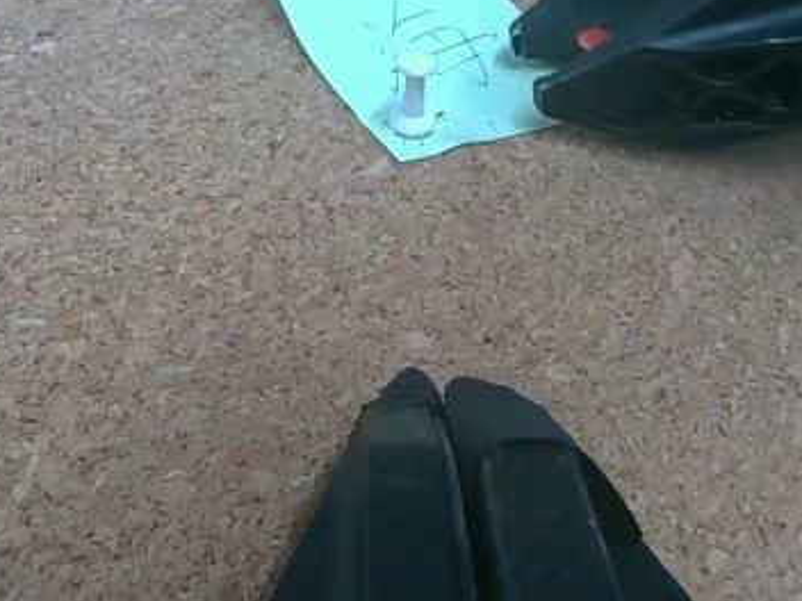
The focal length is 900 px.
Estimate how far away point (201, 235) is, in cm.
12.4
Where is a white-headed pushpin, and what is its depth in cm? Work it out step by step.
Pixel: (411, 121)
Edges: (412, 53), (412, 137)
Span in pixels = 137 − 53 = 84 px
Actual span ≈ 1.3 cm
Distance = focal length × actual span / span in pixels = 900 × 1.3 / 84 = 13.9 cm
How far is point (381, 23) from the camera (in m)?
0.167
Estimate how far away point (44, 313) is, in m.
0.111
